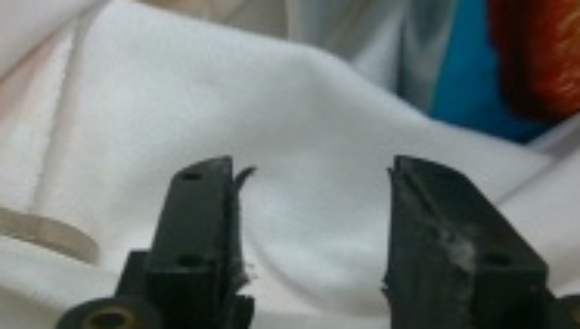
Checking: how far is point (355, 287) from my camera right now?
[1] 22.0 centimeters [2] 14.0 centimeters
2
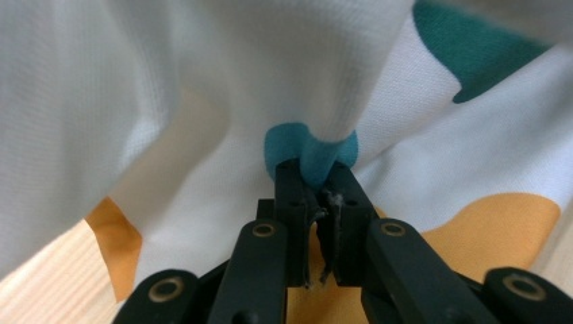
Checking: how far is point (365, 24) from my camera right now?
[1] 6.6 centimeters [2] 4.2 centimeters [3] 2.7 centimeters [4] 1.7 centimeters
1
